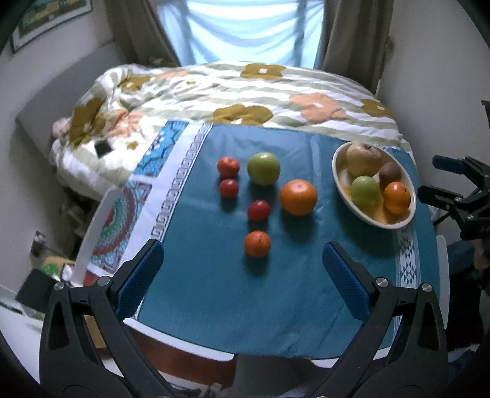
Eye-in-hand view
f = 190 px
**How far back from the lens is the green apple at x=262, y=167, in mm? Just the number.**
287

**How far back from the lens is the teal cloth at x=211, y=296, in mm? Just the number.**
216

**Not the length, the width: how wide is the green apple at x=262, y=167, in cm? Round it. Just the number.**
5

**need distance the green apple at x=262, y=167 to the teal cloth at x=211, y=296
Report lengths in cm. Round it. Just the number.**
20

